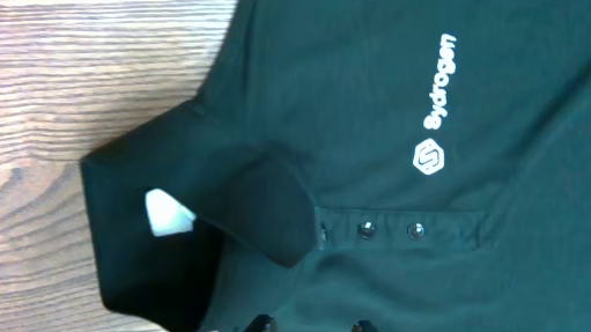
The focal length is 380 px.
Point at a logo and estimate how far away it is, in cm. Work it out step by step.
Location: (428, 152)
Edges: (416, 146), (439, 169)
Size in the image = √((439 − 416)² + (169 − 146)²) = 33 px
Real size ≈ 2.5 cm
Depth = focal length × real size ÷ size in the image = 380 × 2.5 ÷ 33 = 28.8 cm
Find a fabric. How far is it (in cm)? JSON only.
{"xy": [467, 113], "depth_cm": 27.3}
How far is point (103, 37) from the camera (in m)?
0.22
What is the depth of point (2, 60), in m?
0.21
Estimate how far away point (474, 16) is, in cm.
25.7
